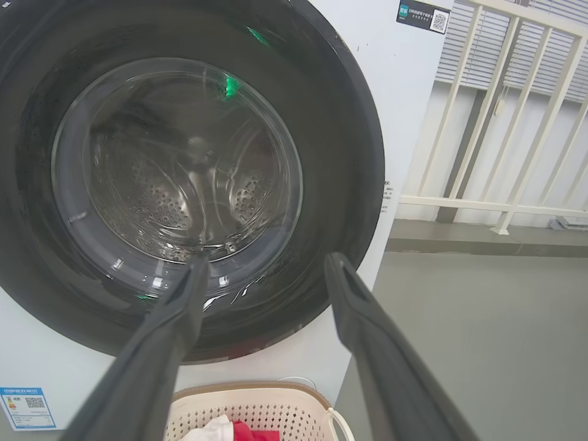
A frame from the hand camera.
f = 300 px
Guess how far the surface at (206, 374) is from the lens. Report lengths in cm.
=> About 48.3 centimeters.
How far from the camera would you say the surface at (18, 199) is? Report lengths in cm.
=> About 30.1 centimeters.
How far apart are the blue label @ (26, 407) and the surface at (535, 353) in real space, point to point? Report lengths in cm.
=> About 122.5 centimeters.
Out of the surface at (535, 353) and the blue label @ (26, 407), which is closer in?
=> The blue label @ (26, 407).
distance from camera to the surface at (398, 297)? Report lengths in cm.
=> About 109.4 centimeters.
What's the camera's distance to the surface at (542, 41)? Report lengths in cm.
=> About 123.7 centimeters.
Which is closer: the surface at (109, 212), the surface at (124, 50)?
=> The surface at (124, 50).
Estimate the true distance between the surface at (542, 41) and the surface at (206, 374). Report lengths in cm.
=> About 169.5 centimeters.
